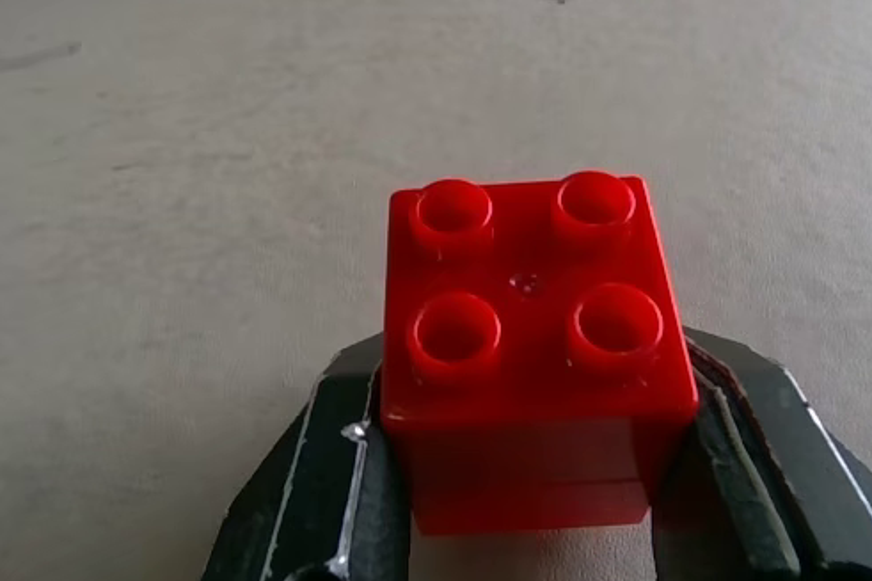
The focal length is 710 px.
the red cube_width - 1.2 inches
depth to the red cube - 2.8 inches
